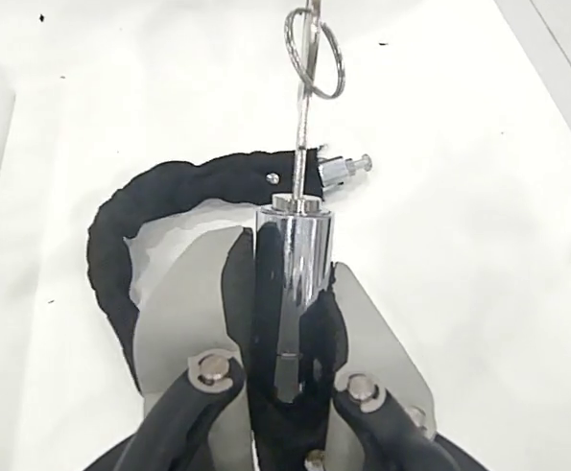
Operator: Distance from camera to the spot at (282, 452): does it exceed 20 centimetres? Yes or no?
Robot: no
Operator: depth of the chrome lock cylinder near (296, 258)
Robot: The camera is 11.4 centimetres from the chrome lock cylinder near (296, 258).
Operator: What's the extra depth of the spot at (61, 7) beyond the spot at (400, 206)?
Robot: Approximately 9.6 centimetres.
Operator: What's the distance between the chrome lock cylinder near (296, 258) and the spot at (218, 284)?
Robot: ~2.1 centimetres
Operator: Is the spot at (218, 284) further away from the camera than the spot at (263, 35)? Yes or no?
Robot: no
